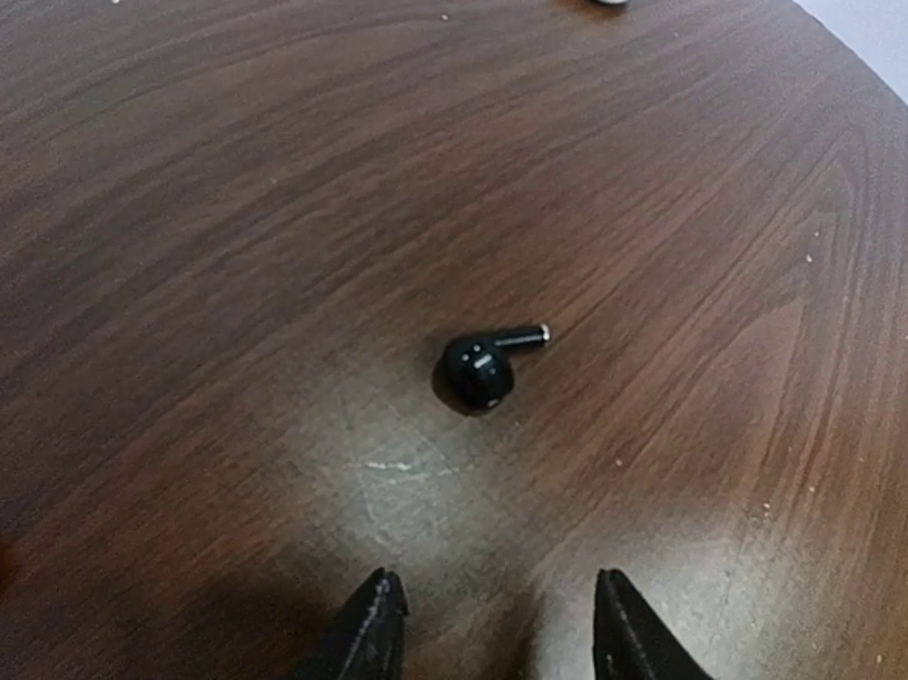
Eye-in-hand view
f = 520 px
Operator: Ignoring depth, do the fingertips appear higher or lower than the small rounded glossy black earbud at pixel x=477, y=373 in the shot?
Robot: Lower.
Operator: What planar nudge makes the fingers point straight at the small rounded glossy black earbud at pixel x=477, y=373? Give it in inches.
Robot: 0.2 inches left and 1.1 inches up.
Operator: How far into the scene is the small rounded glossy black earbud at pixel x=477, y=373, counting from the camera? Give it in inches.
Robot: 4.6 inches.
